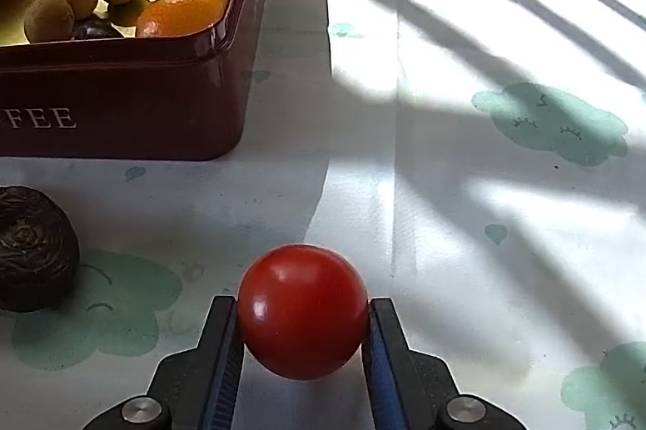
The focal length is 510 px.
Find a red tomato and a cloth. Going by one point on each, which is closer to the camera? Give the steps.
Red tomato: at (301, 299), depth ≈ 10.3 cm
Cloth: at (560, 126), depth ≈ 19.2 cm
Depths: 10.3 < 19.2
Answer: red tomato
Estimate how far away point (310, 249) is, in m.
0.114
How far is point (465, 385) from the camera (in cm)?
12.7
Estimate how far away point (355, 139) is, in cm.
18.5
